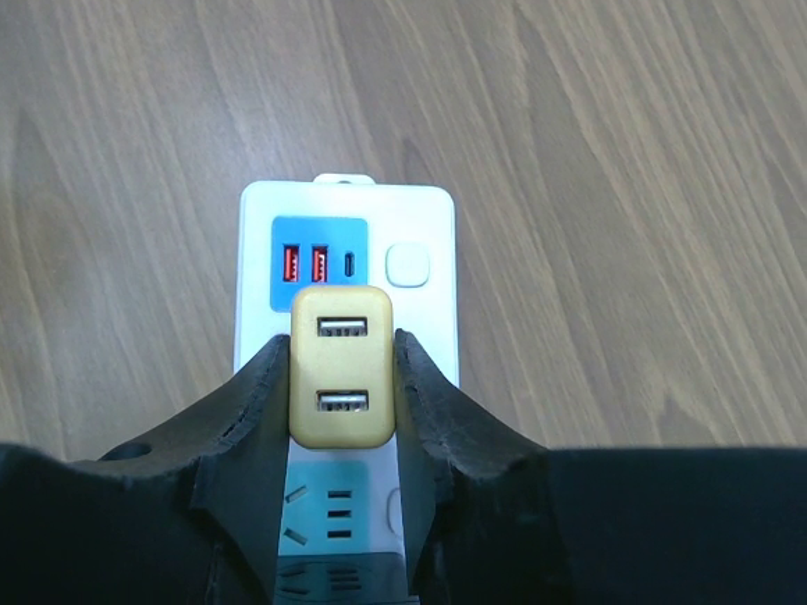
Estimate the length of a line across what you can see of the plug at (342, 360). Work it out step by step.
Real size: about 3.9 cm
Endpoints: (342, 287), (342, 447)
Size in pixels = 447 - 287 = 160 px
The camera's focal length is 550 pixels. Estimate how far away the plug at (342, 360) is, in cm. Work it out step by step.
Distance from the camera = focal length * real size / size in pixels = 550 * 3.9 / 160 = 13.4 cm
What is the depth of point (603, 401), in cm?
23.0
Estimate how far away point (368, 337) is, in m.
0.137
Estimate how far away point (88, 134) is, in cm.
22.2
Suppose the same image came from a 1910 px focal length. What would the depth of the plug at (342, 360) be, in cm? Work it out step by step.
Distance from the camera = focal length * real size / size in pixels = 1910 * 3.9 / 160 = 46.6 cm
